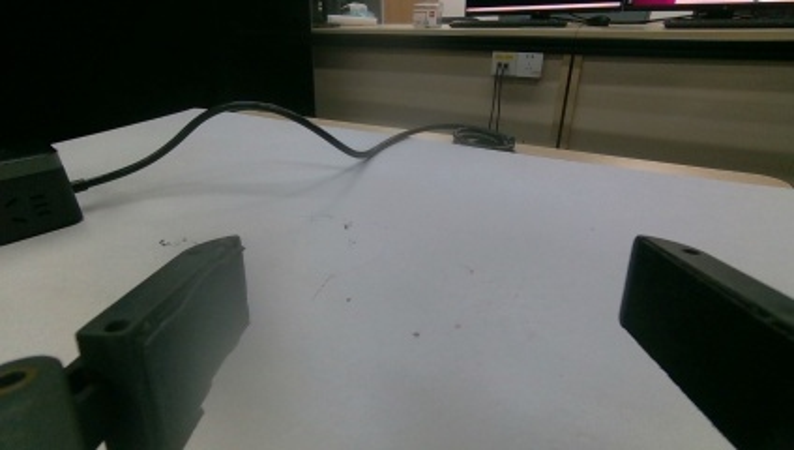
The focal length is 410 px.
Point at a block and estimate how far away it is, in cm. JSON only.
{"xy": [32, 197], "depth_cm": 28.4}
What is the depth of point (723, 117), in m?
1.241
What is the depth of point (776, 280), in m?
0.234
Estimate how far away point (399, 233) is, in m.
0.291
